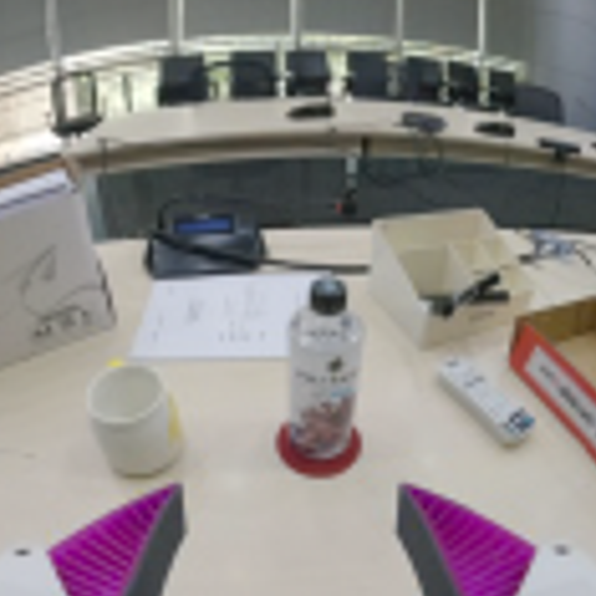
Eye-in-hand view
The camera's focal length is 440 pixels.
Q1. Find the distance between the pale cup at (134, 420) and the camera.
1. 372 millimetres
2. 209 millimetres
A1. 1.

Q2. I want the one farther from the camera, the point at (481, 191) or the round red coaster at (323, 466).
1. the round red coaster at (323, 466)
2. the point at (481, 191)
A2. 2.

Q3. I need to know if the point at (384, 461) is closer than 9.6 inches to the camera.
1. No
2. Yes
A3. 1.

